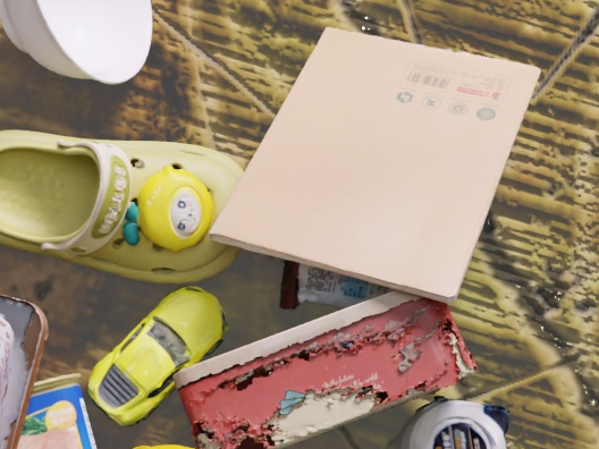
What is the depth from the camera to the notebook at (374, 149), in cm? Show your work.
Edge pixels: (420, 44), (334, 272)
True span across the line of sight ≈ 15.1 cm
Span in the image = √((420 − 334)² + (272 − 44)²) = 244 px
Focal length ≈ 1040 px
Depth = focal length × true span ÷ span in the image = 1040 × 15.1 ÷ 244 = 64.4 cm
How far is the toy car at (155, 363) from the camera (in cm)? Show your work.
Edge pixels: (102, 410), (217, 298)
True span across the line of sight ≈ 10.3 cm
Span in the image = √((217 − 102)² + (410 − 298)²) = 161 px
Depth = focal length × true span ÷ span in the image = 1040 × 10.3 ÷ 161 = 66.5 cm
